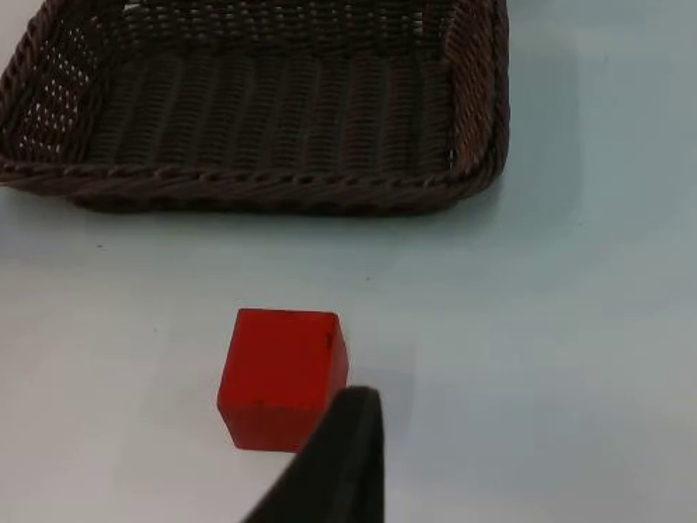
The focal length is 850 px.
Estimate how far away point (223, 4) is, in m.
0.564
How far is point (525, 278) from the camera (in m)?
0.468
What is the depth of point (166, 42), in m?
0.581
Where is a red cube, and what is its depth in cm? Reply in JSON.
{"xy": [286, 362], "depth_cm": 38.3}
